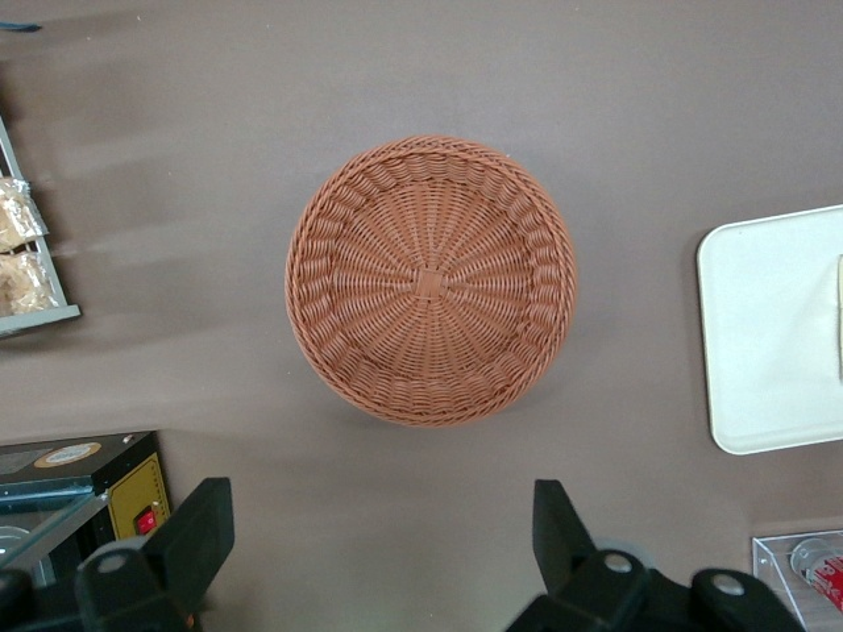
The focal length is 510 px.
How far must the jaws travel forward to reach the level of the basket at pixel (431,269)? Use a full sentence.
Projected onto the approach axis, the distance from the fingertips to the basket at pixel (431,269) comes to 15.8 inches.
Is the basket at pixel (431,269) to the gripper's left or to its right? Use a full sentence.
With the gripper as reference, the basket at pixel (431,269) sits to the right.
